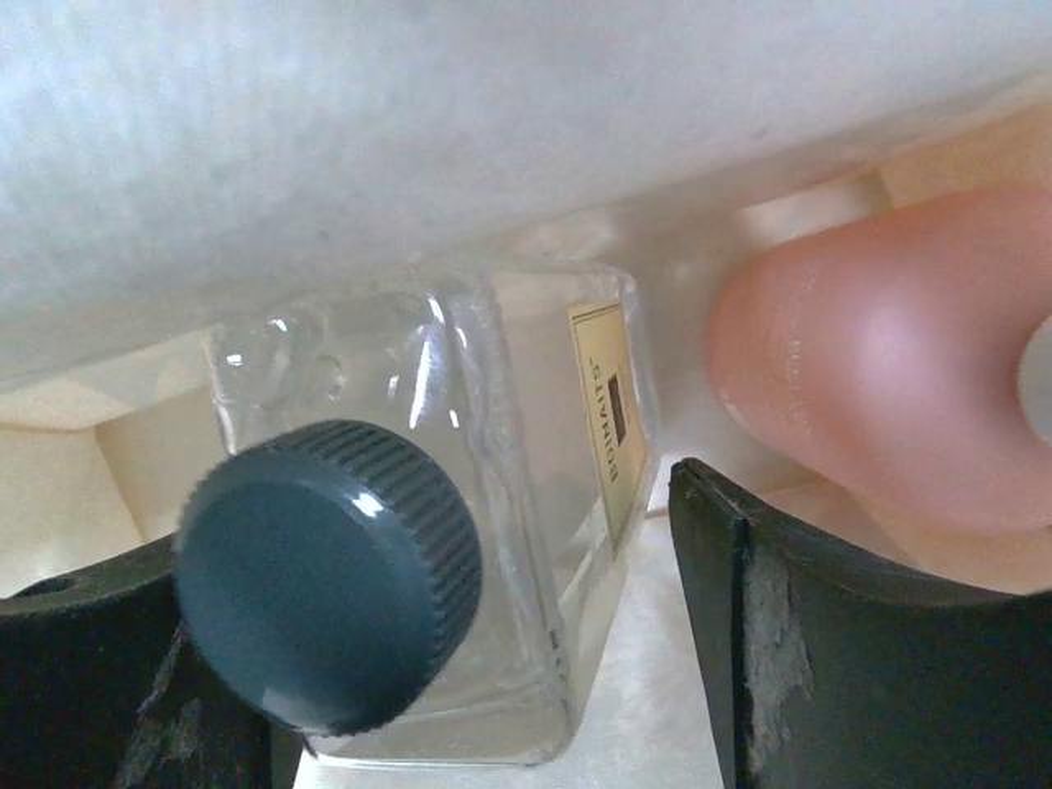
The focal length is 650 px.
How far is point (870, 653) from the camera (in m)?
0.07
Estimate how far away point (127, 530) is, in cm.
23.9
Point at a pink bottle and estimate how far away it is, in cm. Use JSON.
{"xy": [867, 344], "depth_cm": 13.4}
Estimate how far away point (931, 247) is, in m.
0.13
